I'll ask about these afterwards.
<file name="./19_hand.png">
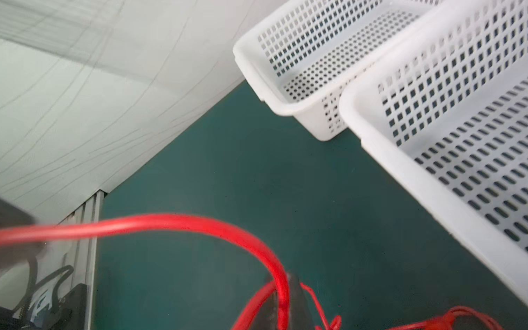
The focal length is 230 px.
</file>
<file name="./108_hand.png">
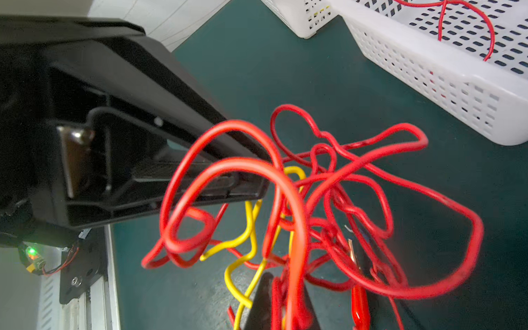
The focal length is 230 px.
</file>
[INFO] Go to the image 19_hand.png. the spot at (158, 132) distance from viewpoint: 559 millimeters.
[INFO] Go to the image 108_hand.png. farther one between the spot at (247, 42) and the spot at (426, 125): The spot at (247, 42).
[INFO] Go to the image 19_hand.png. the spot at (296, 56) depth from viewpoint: 442 millimeters.
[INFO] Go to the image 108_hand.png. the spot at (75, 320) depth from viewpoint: 327 millimeters.
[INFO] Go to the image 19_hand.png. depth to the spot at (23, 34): 392 millimeters.
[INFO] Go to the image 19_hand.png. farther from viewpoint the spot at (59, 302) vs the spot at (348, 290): The spot at (59, 302).
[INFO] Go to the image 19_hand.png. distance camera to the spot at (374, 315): 206 millimeters.
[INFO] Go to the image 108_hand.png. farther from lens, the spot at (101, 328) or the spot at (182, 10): The spot at (182, 10).
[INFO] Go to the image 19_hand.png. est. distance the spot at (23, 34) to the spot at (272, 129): 425 millimeters.
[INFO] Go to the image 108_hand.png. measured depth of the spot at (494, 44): 226 millimeters.
